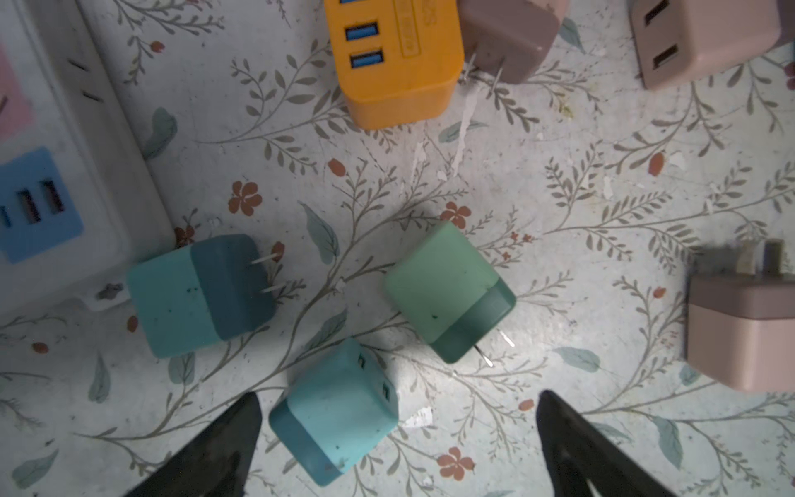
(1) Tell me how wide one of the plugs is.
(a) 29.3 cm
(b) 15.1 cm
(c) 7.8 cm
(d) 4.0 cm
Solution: d
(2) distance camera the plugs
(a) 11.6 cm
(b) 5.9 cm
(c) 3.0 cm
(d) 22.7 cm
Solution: a
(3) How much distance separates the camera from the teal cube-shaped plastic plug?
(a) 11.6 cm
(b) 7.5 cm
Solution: a
